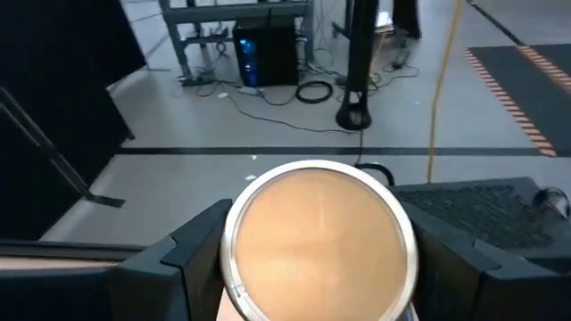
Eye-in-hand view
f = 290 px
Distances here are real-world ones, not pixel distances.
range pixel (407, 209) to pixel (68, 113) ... 6.0ft
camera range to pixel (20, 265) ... 1.3ft
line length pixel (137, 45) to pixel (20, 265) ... 8.6ft
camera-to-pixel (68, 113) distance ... 4.8ft
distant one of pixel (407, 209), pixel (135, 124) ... pixel (135, 124)
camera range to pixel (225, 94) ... 7.6ft
